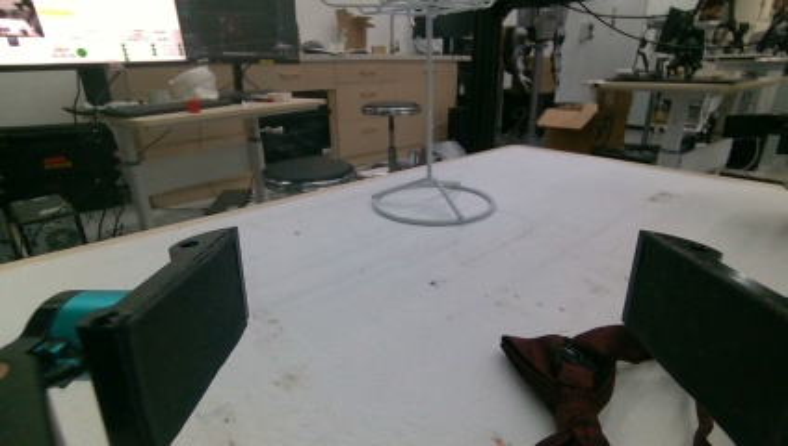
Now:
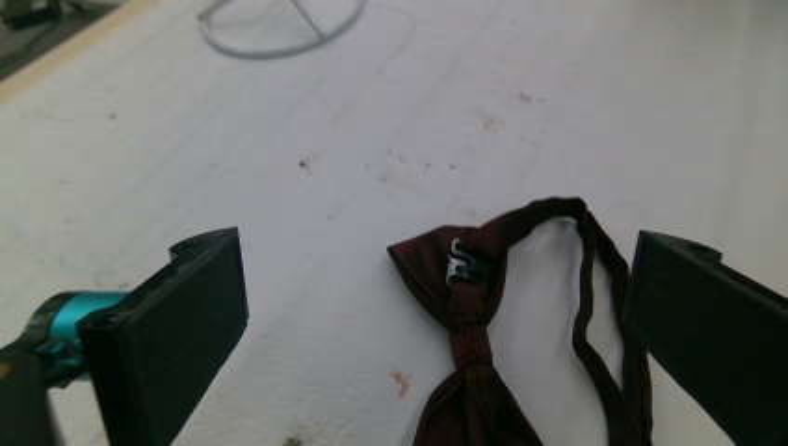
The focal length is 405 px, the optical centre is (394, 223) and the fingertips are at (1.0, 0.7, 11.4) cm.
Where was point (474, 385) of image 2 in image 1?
[583, 440]
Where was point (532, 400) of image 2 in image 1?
out of view
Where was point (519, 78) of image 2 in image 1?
[623, 268]
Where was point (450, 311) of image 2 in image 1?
[560, 381]
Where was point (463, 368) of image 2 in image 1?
[572, 427]
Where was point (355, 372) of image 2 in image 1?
[457, 427]
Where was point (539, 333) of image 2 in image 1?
[654, 443]
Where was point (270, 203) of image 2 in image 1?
[401, 300]
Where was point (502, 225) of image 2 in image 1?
[610, 333]
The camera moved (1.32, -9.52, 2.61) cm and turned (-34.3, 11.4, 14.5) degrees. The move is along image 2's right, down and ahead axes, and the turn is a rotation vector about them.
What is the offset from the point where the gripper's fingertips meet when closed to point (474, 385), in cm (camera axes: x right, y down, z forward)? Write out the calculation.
Same point in image 1: (583, 440)
Lens distortion: small
Corrected for the turn = (583, 440) rotated by (34.3, -11.4, -14.5) degrees = (491, 140)
Parallax in y = 140 − 385 = -245 px
Pixels from centre = 140 − 223 = -83 px
Depth = (focal length × move down − pixels from centre × move ahead) ÷ parallax = (405 × (-9.52) − (-83) × 2.61) ÷ (-245) = (-3855.6 − (-216.63)) ÷ (-245) = -3638.97 ÷ (-245) = 14.9 cm
Right of the camera = (x − centre x) × depth ÷ focal length = (474 − 394) × 14.9 ÷ 405 = 2.9 cm
Down from the camera = (y − centre y) × depth ÷ focal length = (385 − 223) × 14.9 ÷ 405 = 6.0 cm
Offset = (right, down, depth) − fingertips = (2.9, 6.0, 14.9) − (1.0, 0.7, 11.4) = (1.9, 5.3, 3.5) cm
Is that point where the fingertips would close? no
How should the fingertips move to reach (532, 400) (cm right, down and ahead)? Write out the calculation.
Same point in image 1: out of view, so can't triangulate
Depth by eye ≈ 16.2 cm
Right of the camera = (x − centre x) × depth ÷ focal length = (532 − 394) × 16.2 ÷ 405 = 5.5 cm
Down from the camera = (y − centre y) × depth ÷ focal length = (400 − 223) × 16.2 ÷ 405 = 7.1 cm
Offset = (right, down, depth) − fingertips = (5.5, 7.1, 16.2) − (1.0, 0.7, 11.4) = (4.5, 6.4, 4.8) cm
Is that point where the fingertips would close? no
